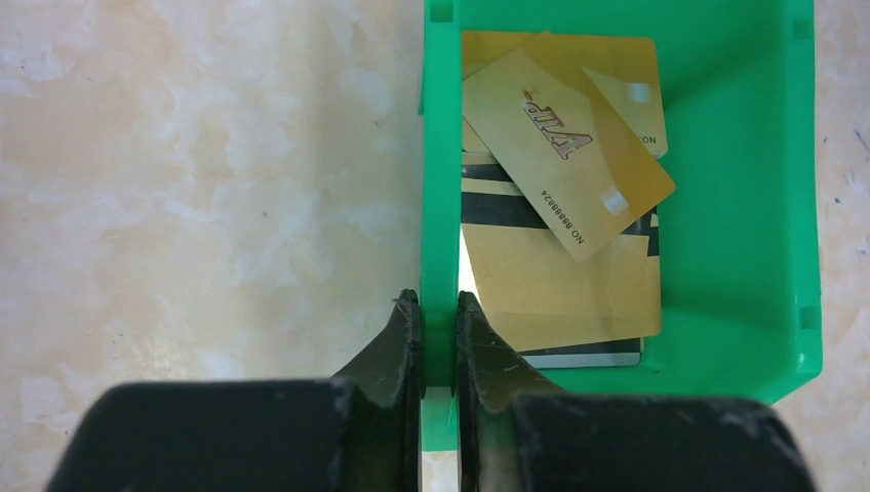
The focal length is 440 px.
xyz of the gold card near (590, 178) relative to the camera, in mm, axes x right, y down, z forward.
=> (59, -27, 176)
